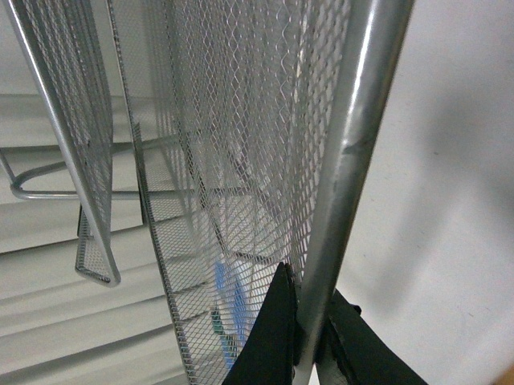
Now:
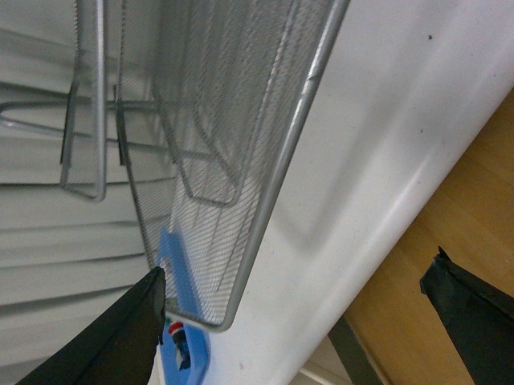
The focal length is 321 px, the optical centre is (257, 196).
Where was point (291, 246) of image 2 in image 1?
hidden
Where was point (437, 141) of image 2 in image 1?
out of view
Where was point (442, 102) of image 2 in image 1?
out of view
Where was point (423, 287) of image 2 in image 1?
on the gripper
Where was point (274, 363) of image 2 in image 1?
out of view
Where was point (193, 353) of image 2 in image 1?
out of view
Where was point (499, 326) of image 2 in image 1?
on the gripper
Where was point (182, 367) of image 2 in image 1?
out of view
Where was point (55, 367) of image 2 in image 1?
on the gripper
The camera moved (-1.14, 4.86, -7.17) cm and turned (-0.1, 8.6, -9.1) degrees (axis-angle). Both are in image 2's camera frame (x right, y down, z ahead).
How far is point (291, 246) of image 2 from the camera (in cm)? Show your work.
Same point in image 1: hidden, so can't triangulate
Estimated depth ≈ 29.6 cm
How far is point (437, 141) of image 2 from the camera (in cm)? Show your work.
Same point in image 1: out of view, so can't triangulate
Estimated depth ≈ 17.0 cm
